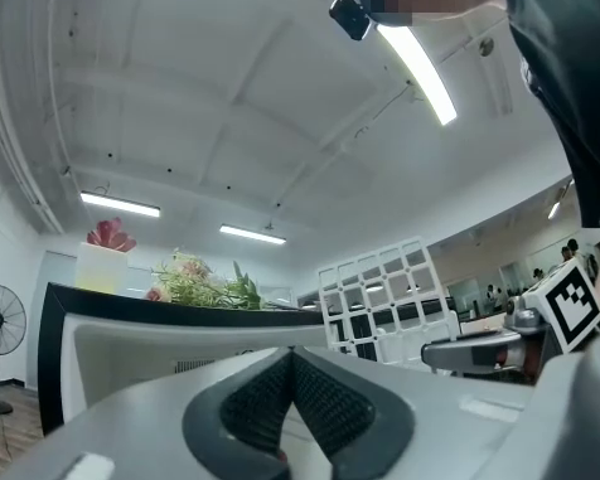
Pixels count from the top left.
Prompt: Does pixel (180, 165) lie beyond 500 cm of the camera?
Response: nope

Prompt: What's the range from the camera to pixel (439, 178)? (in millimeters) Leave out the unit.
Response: 3062

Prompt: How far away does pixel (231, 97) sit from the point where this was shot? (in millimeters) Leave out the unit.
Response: 2167

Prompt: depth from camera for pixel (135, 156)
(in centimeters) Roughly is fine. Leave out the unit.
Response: 249

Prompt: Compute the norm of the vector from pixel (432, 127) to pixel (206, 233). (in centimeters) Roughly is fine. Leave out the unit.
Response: 504

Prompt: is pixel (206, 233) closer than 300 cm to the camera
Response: nope

